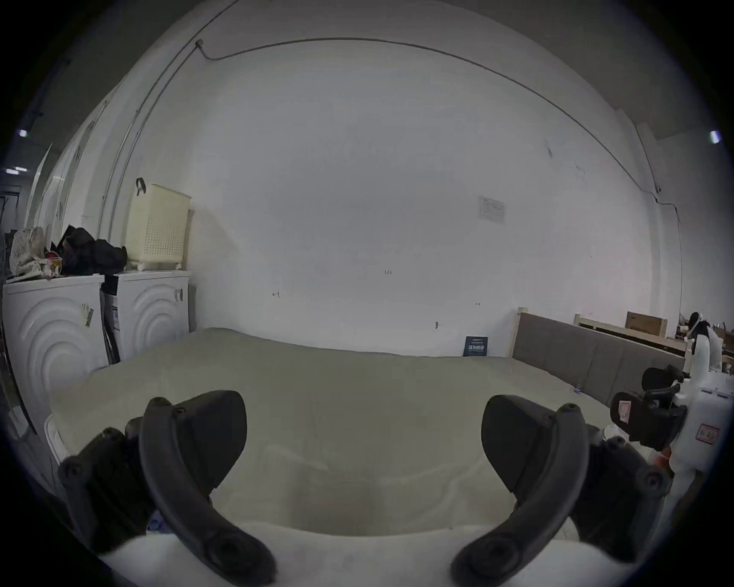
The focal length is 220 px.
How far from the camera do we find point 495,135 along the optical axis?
118.3 cm

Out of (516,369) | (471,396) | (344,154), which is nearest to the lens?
(471,396)

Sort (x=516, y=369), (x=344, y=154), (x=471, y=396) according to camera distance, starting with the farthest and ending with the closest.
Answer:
(x=344, y=154) > (x=516, y=369) > (x=471, y=396)

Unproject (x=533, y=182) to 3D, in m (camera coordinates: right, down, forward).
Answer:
(1.309, -0.888, 1.232)

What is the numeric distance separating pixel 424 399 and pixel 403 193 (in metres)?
1.094

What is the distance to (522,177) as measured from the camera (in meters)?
1.224

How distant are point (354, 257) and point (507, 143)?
152.8 centimetres

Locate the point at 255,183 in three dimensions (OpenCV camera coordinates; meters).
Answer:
(-0.702, -0.696, 1.126)

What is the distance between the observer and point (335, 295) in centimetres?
121.8

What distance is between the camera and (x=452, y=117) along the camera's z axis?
1.152m

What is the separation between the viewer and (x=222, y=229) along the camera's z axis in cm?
114.5

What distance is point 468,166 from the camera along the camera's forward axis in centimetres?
119.6

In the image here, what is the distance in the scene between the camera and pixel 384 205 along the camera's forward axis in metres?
1.189

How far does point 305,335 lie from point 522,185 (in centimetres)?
185.9

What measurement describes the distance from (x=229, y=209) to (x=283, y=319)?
2.608 feet

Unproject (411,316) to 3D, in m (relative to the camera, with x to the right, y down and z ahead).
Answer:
(0.258, 0.130, 1.253)

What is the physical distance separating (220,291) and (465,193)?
169.1cm

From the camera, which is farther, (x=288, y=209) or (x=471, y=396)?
(x=288, y=209)

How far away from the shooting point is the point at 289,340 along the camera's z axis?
122.3cm

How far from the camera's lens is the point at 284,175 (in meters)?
1.133

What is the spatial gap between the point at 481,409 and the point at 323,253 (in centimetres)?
107.0

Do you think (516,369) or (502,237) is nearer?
(516,369)
